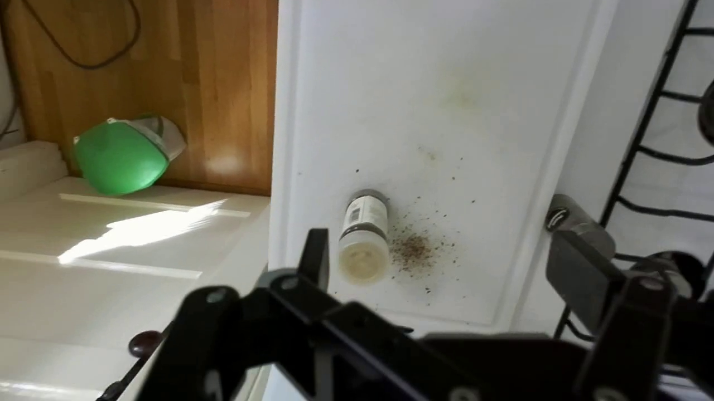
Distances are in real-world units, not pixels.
point <186, 69> ↔ point <382, 230> distance: 129 centimetres.
point <22, 208> camera range: 130 centimetres.
lens-to-point <22, 216> distance: 125 centimetres.
point <186, 69> camera distance: 139 centimetres.
